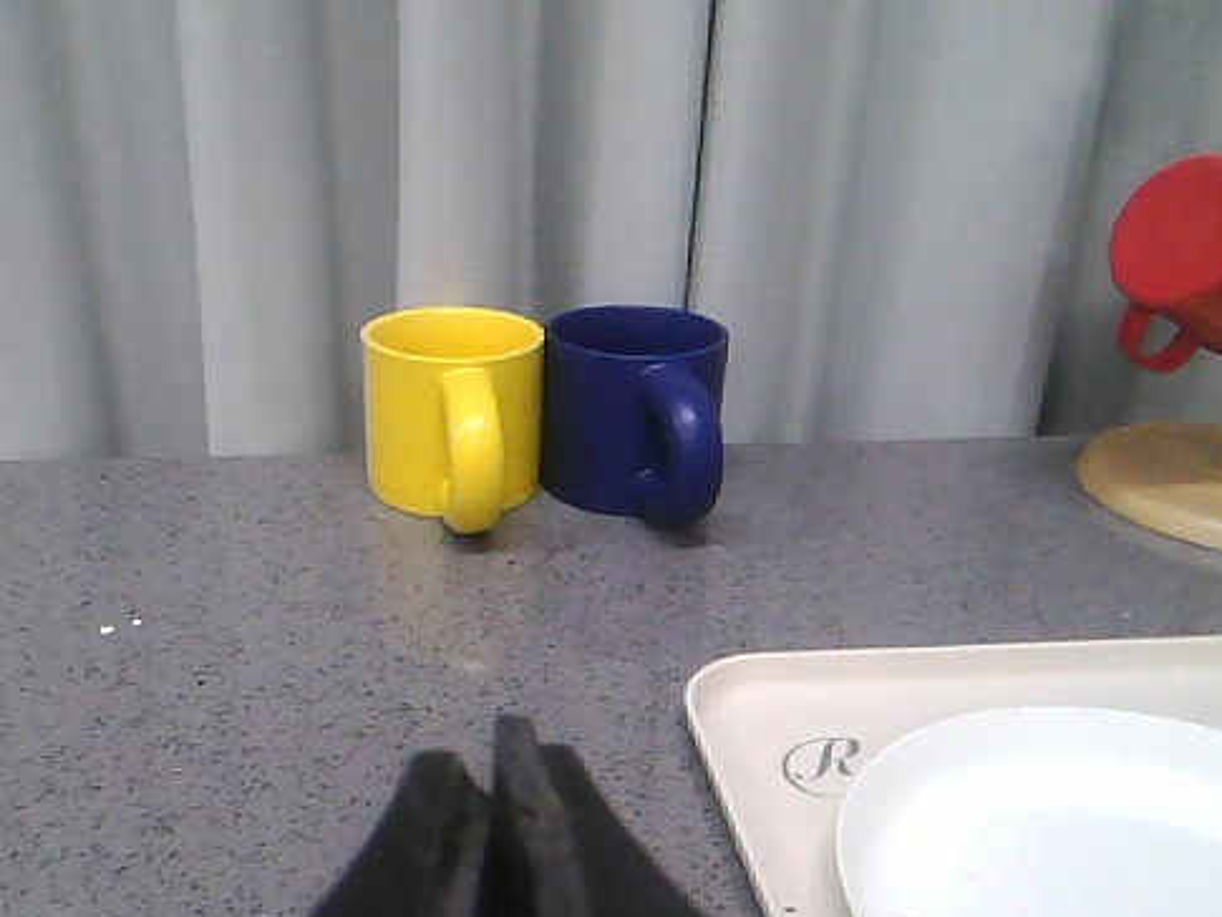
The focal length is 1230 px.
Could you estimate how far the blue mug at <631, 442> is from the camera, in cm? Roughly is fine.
In camera coordinates, the blue mug at <631, 442> has a depth of 58 cm.
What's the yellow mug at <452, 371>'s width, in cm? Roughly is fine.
The width of the yellow mug at <452, 371> is 8 cm.
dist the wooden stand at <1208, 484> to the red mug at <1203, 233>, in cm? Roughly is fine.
Straight-line distance, the wooden stand at <1208, 484> to the red mug at <1203, 233>: 15 cm.
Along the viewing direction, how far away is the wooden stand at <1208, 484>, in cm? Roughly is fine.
The wooden stand at <1208, 484> is at a depth of 61 cm.
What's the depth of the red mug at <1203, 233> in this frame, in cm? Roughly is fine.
The red mug at <1203, 233> lies at roughly 51 cm from the camera.
